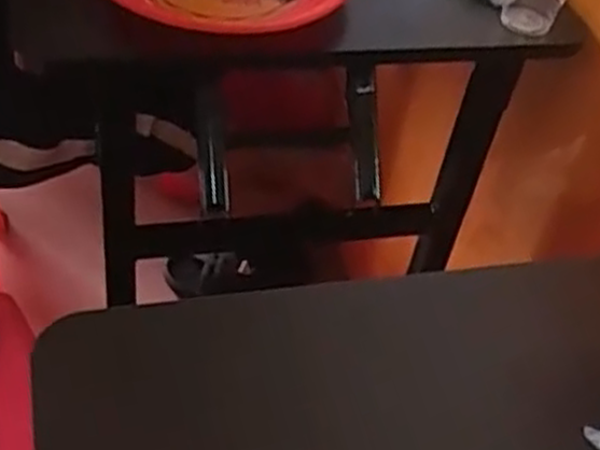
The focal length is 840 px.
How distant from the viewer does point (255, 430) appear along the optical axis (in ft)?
1.664

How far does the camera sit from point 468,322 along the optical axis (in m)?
0.495

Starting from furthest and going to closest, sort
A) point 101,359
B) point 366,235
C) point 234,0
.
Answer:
1. point 366,235
2. point 234,0
3. point 101,359

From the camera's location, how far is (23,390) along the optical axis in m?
0.914

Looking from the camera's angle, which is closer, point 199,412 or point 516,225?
point 199,412

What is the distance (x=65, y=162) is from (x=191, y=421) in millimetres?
628

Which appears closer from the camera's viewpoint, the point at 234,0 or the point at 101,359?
the point at 101,359

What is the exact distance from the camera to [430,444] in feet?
1.714

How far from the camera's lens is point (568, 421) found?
1.691 feet

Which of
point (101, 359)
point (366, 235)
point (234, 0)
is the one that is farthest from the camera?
point (366, 235)

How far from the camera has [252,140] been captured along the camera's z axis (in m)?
0.871

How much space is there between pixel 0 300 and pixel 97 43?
1.483ft

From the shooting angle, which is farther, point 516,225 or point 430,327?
point 516,225

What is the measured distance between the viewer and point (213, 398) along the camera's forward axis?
19.40 inches

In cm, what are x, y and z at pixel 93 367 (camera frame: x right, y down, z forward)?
(-11.7, 8.1, 47.3)

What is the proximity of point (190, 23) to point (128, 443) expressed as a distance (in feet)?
1.200

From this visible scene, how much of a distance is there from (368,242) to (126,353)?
1.609 feet

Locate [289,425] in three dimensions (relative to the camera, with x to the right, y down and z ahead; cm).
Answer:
(-0.7, 12.2, 50.9)

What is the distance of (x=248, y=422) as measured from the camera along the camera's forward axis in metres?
0.505

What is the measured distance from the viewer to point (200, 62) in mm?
713

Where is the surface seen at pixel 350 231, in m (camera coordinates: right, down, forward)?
(0.055, 0.008, 0.918)

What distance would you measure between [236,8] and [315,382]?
14.61 inches

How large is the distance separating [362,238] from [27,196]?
85.8 cm
